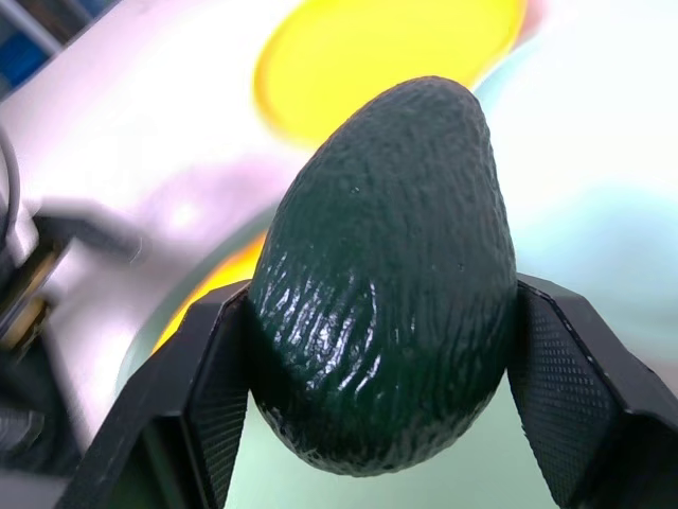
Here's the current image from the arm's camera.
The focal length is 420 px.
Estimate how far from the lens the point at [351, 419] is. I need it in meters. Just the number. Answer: 0.069
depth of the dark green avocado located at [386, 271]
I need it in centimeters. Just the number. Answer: 7.1
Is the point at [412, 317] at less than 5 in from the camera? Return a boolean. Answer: true
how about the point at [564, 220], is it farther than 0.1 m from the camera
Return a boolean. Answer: true
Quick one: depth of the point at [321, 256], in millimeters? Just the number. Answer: 75
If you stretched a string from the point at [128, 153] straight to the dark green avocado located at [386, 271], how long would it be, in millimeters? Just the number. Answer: 382
